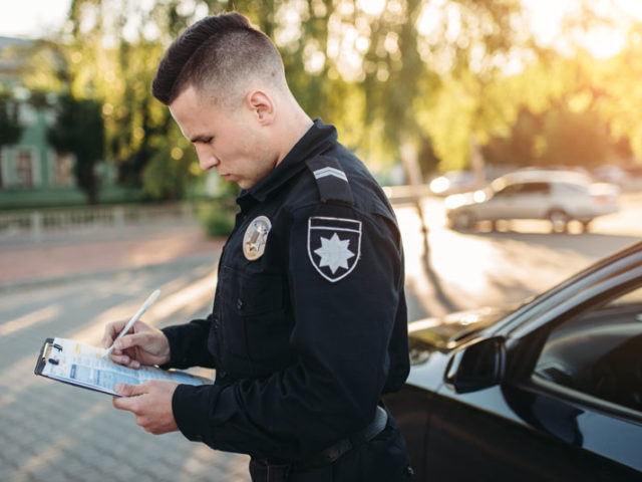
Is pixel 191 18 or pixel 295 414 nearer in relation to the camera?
pixel 295 414

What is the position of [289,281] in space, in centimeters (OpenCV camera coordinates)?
(-7, 8, 124)

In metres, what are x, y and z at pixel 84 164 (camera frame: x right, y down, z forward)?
(-11.17, -3.63, 28.44)

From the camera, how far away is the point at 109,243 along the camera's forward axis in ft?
61.3

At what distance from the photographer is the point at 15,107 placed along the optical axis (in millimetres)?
28578

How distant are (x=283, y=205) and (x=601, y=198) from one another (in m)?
16.6

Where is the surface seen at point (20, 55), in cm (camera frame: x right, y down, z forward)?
(-1123, -692, 2247)

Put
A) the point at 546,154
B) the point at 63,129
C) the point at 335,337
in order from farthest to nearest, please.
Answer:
the point at 546,154, the point at 63,129, the point at 335,337

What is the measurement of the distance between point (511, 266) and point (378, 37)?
5388 mm

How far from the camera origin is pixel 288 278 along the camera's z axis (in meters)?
1.26

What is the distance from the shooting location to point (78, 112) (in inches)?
1094

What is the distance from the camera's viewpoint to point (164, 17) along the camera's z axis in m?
11.6

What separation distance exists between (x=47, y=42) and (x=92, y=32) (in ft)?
28.7

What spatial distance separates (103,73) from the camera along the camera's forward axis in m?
11.9

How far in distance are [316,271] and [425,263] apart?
1108 cm

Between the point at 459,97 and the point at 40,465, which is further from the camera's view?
the point at 459,97

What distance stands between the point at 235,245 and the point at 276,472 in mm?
537

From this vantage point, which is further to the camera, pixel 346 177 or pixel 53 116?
pixel 53 116

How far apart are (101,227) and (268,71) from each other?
66.4 feet

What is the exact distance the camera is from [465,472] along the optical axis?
185 centimetres

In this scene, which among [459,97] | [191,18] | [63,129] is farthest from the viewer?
[63,129]

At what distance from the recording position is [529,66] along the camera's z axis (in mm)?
14484

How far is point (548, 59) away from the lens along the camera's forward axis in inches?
552
